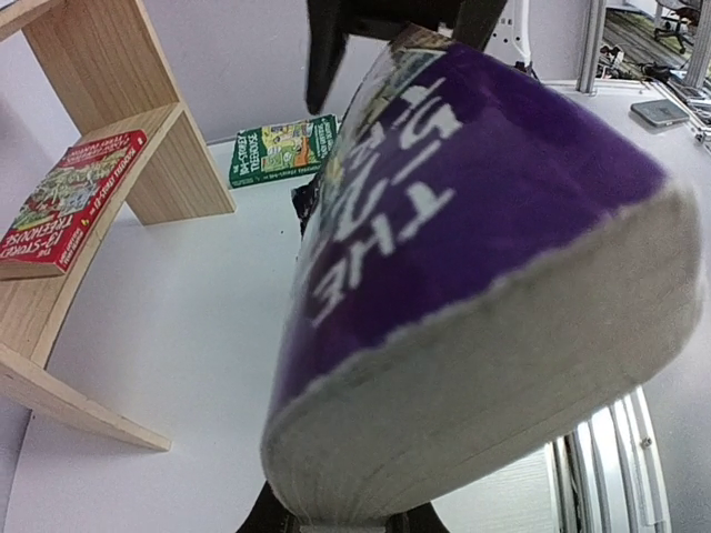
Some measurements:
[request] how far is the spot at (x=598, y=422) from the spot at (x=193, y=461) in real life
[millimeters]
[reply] Straight line: 431 millimeters.
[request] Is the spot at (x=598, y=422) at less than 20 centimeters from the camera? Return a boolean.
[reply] False
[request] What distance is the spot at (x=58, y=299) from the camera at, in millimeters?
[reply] It's roughly 249 millimeters from the lens.
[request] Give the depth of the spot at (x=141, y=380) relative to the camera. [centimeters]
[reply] It's about 43.5 centimeters away.
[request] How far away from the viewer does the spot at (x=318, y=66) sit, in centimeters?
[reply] That's 17.5 centimeters.
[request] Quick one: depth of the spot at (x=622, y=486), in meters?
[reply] I'd estimate 0.250 meters.
